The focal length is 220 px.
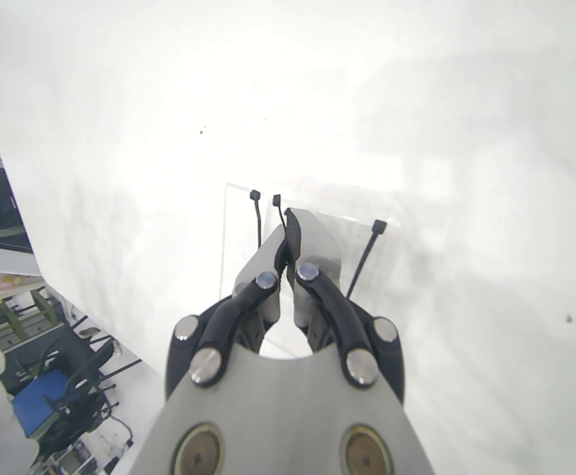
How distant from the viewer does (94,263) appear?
1.080ft

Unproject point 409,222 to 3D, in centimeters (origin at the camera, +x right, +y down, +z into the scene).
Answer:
(6.6, -0.2, 11.4)

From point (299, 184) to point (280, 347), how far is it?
0.487 ft

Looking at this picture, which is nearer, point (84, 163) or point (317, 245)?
point (317, 245)

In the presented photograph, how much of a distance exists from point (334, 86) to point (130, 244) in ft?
0.971

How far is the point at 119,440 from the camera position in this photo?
10.562 ft

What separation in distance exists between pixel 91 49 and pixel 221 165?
185mm

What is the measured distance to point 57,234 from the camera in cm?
36.6

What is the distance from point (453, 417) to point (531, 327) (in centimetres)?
8.0

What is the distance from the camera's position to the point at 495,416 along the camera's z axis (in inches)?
4.71

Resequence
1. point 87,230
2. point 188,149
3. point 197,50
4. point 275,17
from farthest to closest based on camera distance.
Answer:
point 87,230 → point 188,149 → point 197,50 → point 275,17

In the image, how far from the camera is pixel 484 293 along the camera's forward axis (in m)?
0.108

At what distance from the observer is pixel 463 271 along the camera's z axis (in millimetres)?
110

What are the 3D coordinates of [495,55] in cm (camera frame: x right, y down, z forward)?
(8.2, -7.0, 8.2)

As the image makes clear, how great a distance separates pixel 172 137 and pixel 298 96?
121 millimetres

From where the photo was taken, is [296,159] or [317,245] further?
[296,159]

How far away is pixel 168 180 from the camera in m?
0.193

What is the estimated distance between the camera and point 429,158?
4.01 inches

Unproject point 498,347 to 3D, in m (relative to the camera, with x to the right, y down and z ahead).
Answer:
(0.114, 0.066, 0.112)

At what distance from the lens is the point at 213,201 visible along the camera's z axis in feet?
0.573

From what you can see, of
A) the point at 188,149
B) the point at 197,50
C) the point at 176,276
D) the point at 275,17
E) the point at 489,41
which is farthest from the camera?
the point at 176,276

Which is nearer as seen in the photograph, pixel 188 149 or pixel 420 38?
pixel 420 38

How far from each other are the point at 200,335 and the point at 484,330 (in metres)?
0.147
